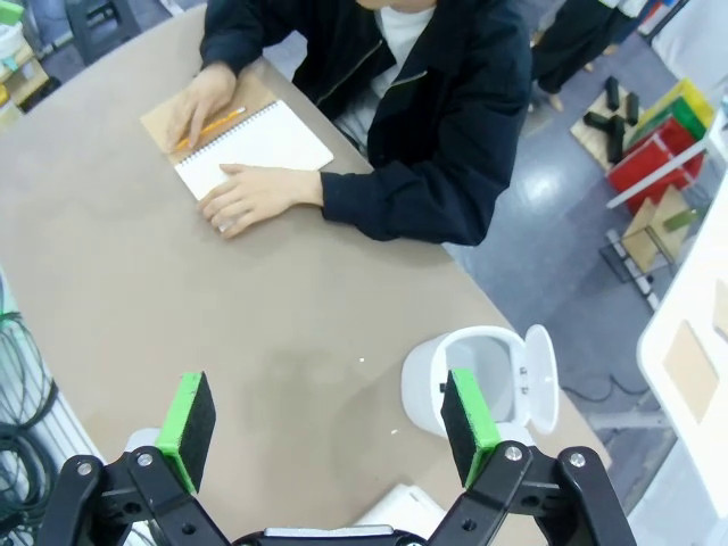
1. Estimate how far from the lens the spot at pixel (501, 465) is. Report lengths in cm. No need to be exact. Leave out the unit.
9
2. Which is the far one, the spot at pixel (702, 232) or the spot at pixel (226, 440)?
spot at pixel (702, 232)
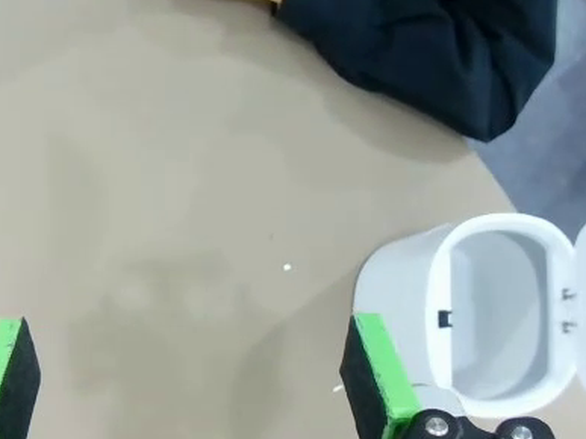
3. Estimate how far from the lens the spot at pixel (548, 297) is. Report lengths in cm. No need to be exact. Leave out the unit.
37
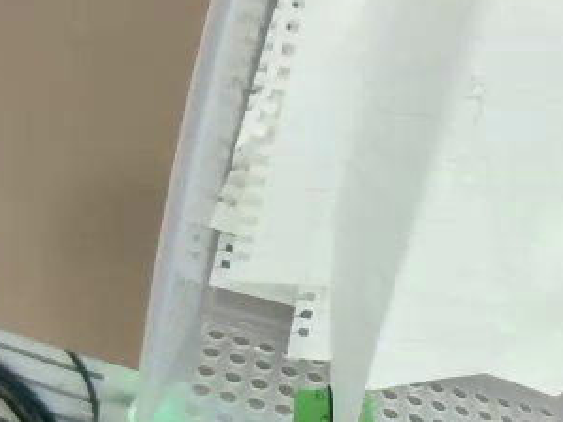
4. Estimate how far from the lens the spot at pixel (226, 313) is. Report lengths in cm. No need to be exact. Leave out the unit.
31
